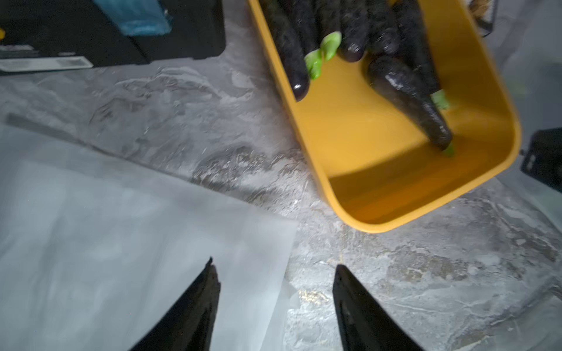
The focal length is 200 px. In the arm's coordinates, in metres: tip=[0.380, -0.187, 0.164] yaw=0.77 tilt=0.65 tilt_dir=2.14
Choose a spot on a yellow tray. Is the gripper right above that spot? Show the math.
Yellow tray: at (359, 127)
Spot straight below the gripper: (259, 230)
Gap right in the image ≈ 0.139 m
Gap up in the image ≈ 0.129 m
Image right, in the arm's axes = (cos(yaw), sin(yaw)) = (cos(0.77), sin(0.77)) = (0.718, 0.696)
Image up, in the arm's axes = (-sin(yaw), cos(yaw)) = (-0.696, 0.718)
Move = gap right · image right + gap up · image up = 0.139 · (0.718, 0.696) + 0.129 · (-0.696, 0.718) = (0.010, 0.189) m
Goal = tip + move = (0.380, -0.187) + (0.010, 0.189) = (0.390, 0.002) m
Distance to move = √(0.010² + 0.189²) = 0.189 m
Lined up (within 0.02 m)? 0.189 ≥ 0.02, so no
